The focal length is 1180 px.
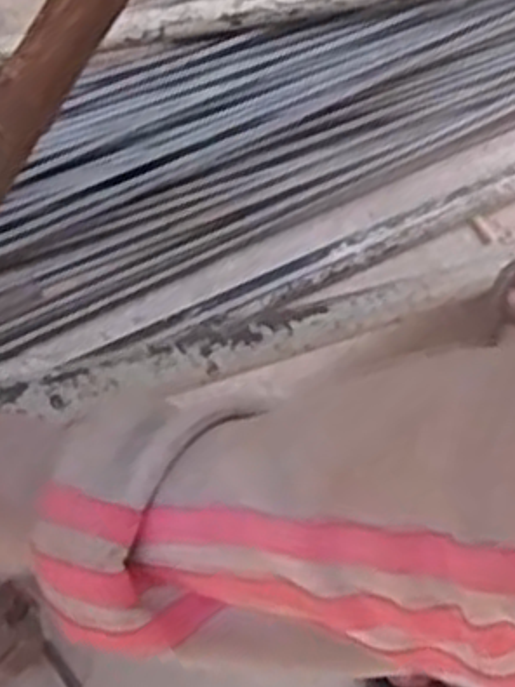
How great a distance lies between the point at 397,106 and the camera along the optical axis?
3.632 feet

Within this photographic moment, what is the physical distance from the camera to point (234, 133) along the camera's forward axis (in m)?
1.05

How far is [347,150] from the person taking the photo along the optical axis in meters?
1.09

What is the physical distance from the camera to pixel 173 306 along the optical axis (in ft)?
3.36

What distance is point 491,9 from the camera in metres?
1.15

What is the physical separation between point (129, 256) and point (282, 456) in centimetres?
68.2

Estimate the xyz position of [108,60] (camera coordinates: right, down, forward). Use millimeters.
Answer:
(-131, -247, 1051)

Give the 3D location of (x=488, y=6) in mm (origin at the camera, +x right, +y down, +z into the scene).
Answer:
(214, -313, 1144)

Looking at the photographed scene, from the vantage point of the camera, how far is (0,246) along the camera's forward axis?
967mm

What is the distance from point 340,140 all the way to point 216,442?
0.76 m

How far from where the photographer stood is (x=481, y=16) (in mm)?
1144

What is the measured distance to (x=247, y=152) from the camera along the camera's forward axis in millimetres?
1058

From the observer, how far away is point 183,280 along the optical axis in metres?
1.03

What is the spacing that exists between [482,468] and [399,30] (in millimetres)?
880

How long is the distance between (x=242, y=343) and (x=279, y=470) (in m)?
0.32

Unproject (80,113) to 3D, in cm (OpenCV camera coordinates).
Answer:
(-15.2, -19.6, 102.5)
